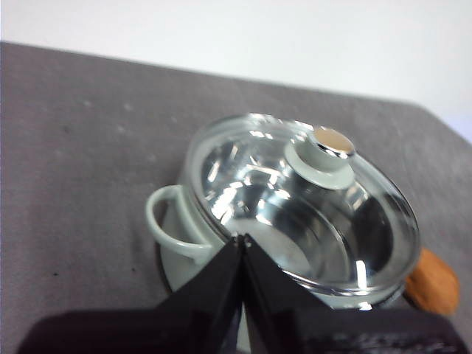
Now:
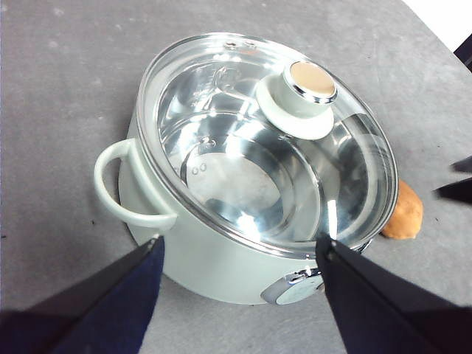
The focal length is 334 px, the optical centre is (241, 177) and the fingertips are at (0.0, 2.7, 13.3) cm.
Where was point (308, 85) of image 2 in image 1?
[330, 144]
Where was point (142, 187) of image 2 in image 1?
[184, 225]
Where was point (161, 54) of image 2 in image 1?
[207, 126]
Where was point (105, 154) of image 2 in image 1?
[156, 194]
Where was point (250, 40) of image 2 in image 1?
[280, 120]
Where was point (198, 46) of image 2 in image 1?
[237, 124]
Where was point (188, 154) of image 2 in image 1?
[224, 212]
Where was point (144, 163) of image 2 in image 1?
[188, 204]
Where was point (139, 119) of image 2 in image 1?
[188, 169]
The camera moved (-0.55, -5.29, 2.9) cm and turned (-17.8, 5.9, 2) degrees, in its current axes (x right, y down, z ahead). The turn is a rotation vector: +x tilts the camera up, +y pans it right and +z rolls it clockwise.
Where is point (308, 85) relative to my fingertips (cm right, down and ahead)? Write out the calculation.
In image 1: (330, 144)
Lens distortion: small
Corrected for the turn = (330, 144) rotated by (17.8, -5.9, -2) degrees = (297, 31)
Shift in y = 31 - 85 = -54 px
Pixels from centre = 31 - 177 = -146 px
Depth = (focal length · move down - pixels from centre · move ahead) / shift = (334 · (-5.29) - (-146) · 2.9) / (-54) = (-1766.86 - (-423.4)) / (-54) = -1343.46 / (-54) = 24.9 cm
Right of the camera = (x - centre x) · depth / focal length = (308 - 241) · 24.9 / 334 = 5.0 cm
Down from the camera = (y - centre y) · depth / focal length = (85 - 177) · 24.9 / 334 = -6.9 cm
Offset = (right, down, depth) - fingertips = (5.0, -6.9, 24.9) - (0.0, 2.7, 13.3) = (5.0, -9.6, 11.6) cm
If I closed now, would that point be between the fingertips? no
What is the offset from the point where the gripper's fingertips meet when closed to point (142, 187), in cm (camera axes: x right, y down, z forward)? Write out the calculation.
In image 1: (184, 225)
Lens distortion: small
Corrected for the turn = (184, 225) rotated by (17.8, -5.9, -2) degrees = (147, 123)
Shift in y = 123 - 187 = -64 px
Pixels from centre = 123 - 177 = -54 px
Depth = (focal length · move down - pixels from centre · move ahead) / shift = (334 · (-5.29) - (-54) · 2.9) / (-64) = (-1766.86 - (-156.6)) / (-64) = -1610.26 / (-64) = 25.2 cm
Right of the camera = (x - centre x) · depth / focal length = (142 - 241) · 25.2 / 334 = -7.5 cm
Down from the camera = (y - centre y) · depth / focal length = (187 - 177) · 25.2 / 334 = 0.8 cm
Offset = (right, down, depth) - fingertips = (-7.5, 0.8, 25.2) - (0.0, 2.7, 13.3) = (-7.5, -1.9, 11.9) cm
If I closed now, would that point be between the fingertips? no
